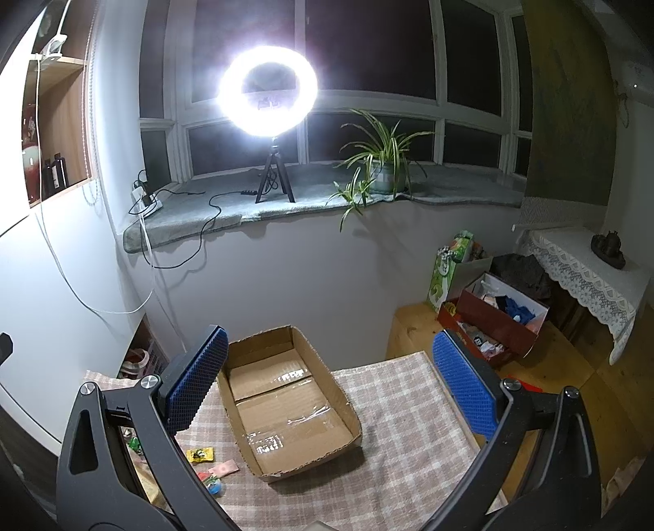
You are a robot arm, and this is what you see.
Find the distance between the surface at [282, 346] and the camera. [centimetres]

~47.9 cm

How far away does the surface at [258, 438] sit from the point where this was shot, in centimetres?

~31.3 cm

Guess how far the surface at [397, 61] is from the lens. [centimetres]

~116.1 cm

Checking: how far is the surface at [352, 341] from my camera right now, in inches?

~39.3 in

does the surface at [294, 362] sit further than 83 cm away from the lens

no

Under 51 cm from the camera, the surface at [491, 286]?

no

